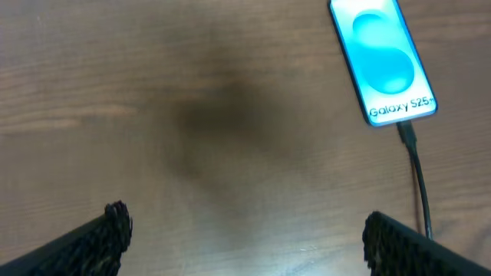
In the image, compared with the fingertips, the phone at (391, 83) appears higher.
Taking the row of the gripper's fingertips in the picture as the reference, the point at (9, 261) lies below it.
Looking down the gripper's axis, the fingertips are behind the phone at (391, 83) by 0.189 m.
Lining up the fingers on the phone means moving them 0.152 m right and 0.010 m up.
